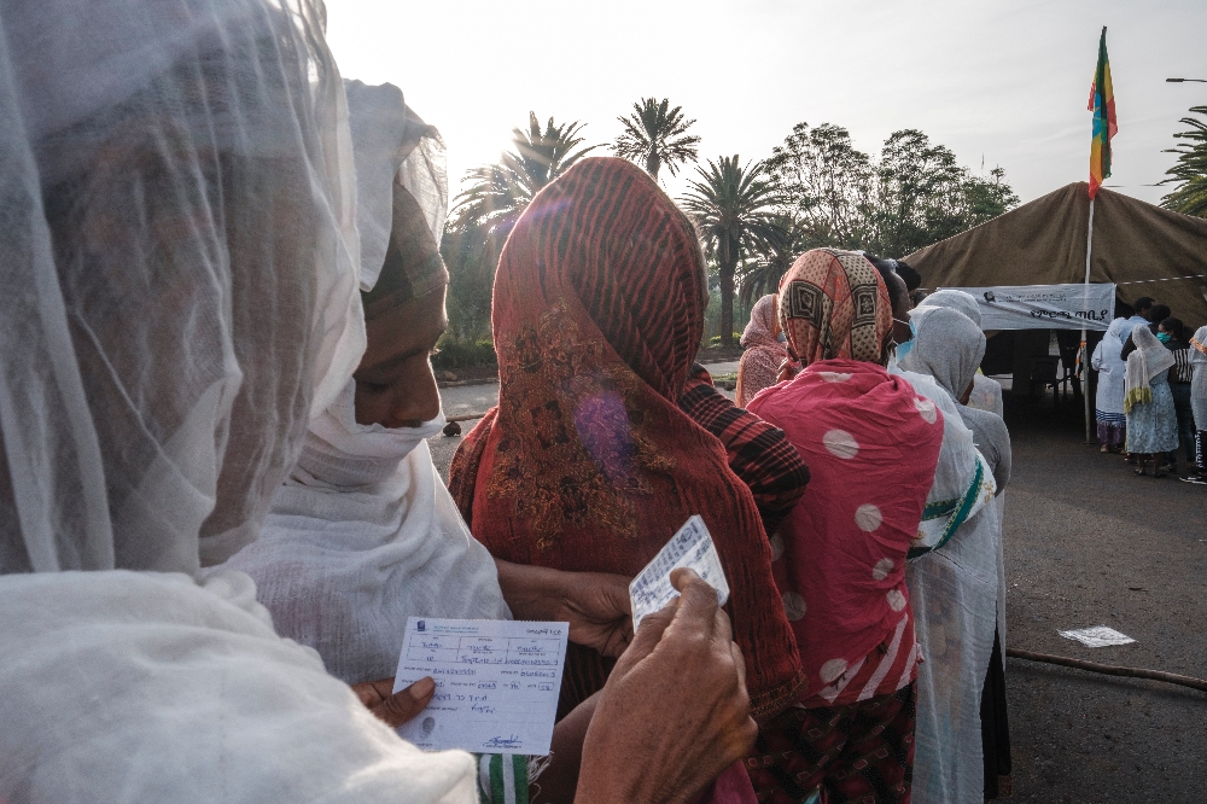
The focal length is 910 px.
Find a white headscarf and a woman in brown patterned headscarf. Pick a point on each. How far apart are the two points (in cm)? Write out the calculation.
White headscarf: pixel (367, 487), depth ≈ 112.2 cm
Woman in brown patterned headscarf: pixel (613, 414), depth ≈ 114.7 cm
Offset in the image plane ≈ 31.8 cm
Depth offset = 114.7 − 112.2 = 2.5 cm
Total distance = √(offset in the image plane² + depth offset²) = √(31.8² + 2.5²) = 31.9 cm
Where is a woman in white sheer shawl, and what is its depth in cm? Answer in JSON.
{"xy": [950, 594], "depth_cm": 200.0}
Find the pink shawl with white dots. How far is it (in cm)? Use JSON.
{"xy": [851, 511], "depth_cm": 161.2}
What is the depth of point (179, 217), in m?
0.640
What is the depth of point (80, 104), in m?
0.607
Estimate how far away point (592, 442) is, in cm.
115.3
